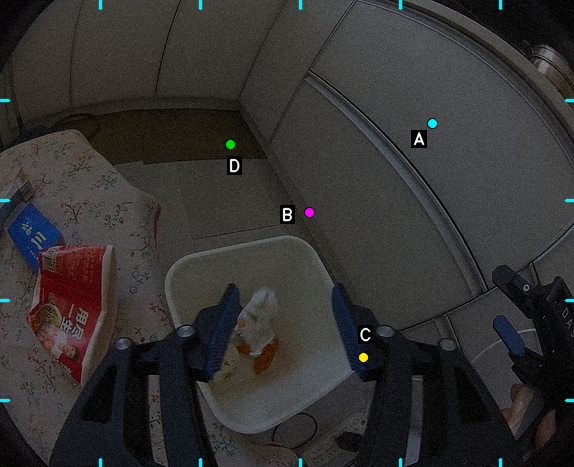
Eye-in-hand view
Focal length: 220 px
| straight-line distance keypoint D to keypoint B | 43 cm |
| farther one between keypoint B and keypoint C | Keypoint B |
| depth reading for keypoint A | 32 cm |
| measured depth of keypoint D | 82 cm |
